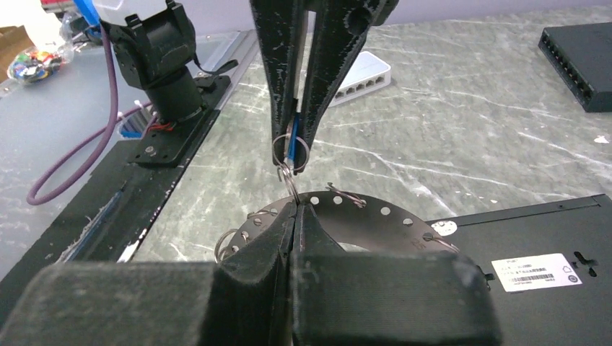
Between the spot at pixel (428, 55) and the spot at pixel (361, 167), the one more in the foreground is the spot at pixel (361, 167).
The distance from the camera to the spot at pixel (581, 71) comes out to 0.338 meters.
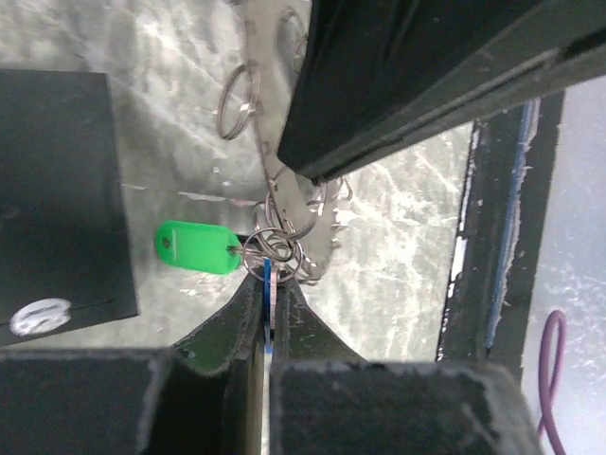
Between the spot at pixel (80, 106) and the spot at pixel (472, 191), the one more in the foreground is the spot at pixel (80, 106).
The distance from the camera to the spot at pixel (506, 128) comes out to 0.340 meters.
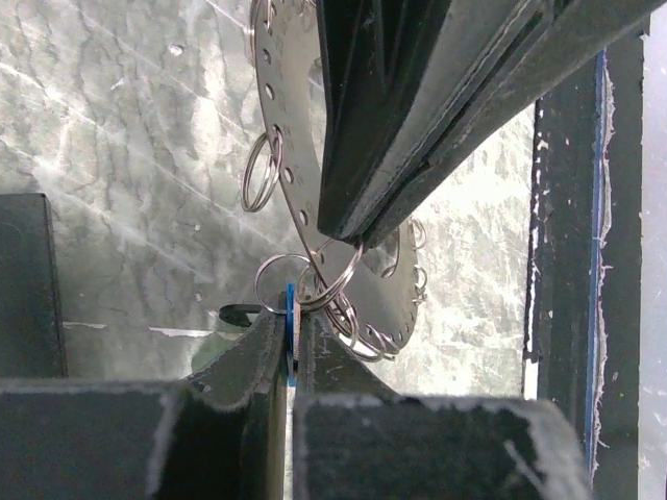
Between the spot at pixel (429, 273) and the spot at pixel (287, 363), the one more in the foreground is the spot at pixel (287, 363).
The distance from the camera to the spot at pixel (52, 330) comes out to 0.137 meters.
